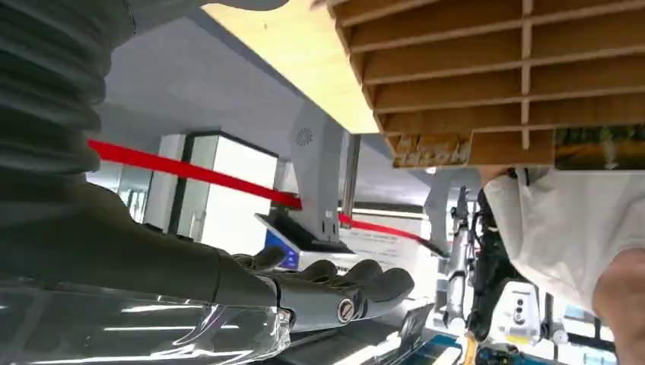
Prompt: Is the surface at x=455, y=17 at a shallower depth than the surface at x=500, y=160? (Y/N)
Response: Y

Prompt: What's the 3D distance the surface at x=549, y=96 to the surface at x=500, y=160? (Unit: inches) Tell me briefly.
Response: 2.4 in

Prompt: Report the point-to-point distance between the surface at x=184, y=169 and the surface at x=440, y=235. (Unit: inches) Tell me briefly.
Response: 114.7 in or so.

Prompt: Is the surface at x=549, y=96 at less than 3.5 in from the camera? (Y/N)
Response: N

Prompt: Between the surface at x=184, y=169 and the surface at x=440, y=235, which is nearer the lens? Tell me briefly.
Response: The nearer one is the surface at x=184, y=169.

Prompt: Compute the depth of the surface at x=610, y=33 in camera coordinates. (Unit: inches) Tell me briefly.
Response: Estimated at 6.4 in.

